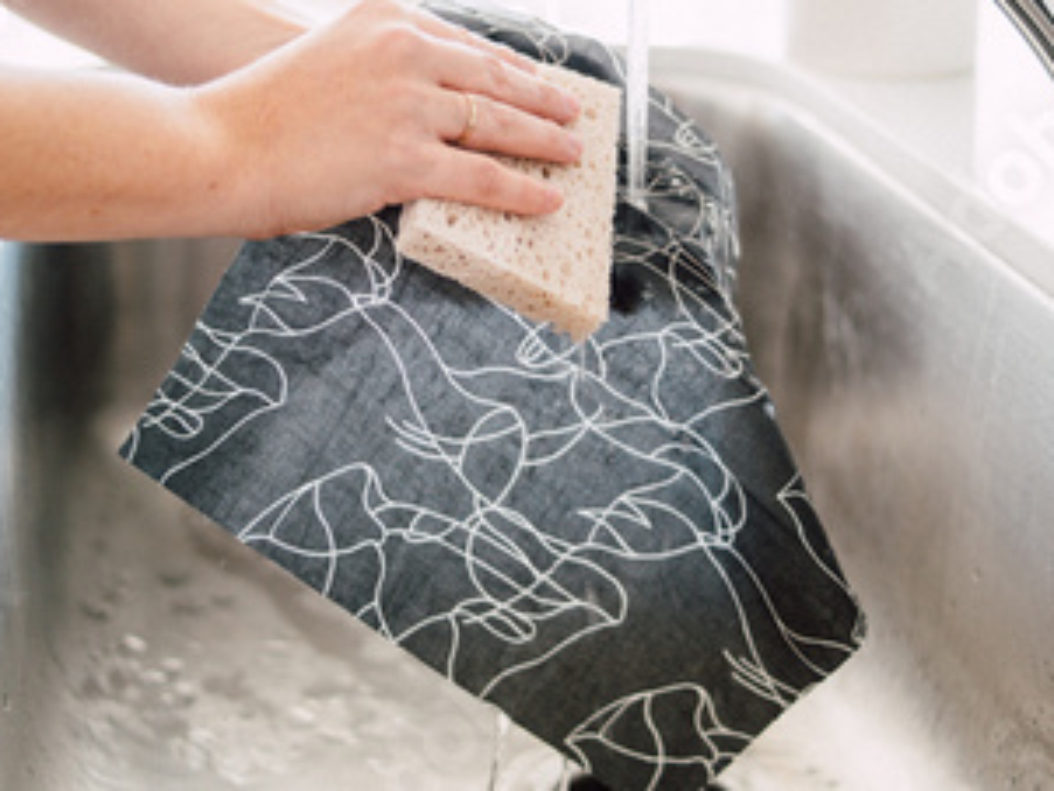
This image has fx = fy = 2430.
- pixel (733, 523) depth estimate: 42.9 in
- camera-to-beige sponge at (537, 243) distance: 44.9 in
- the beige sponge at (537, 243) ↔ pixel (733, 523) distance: 6.3 in
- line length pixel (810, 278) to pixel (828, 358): 1.9 in
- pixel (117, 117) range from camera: 41.9 in
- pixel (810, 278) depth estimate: 54.6 in
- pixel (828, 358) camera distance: 53.9 in
